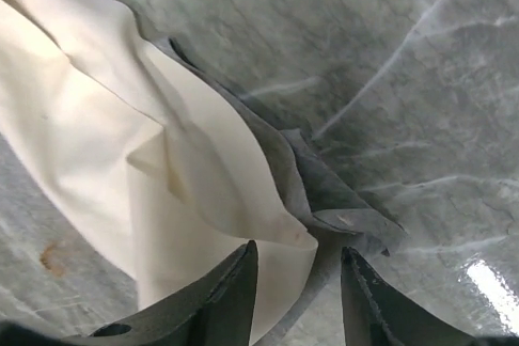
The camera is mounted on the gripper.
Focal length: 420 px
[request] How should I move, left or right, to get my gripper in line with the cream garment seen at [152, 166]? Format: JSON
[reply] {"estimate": "left"}
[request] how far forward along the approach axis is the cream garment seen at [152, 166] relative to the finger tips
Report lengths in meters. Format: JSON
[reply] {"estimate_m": 0.033}
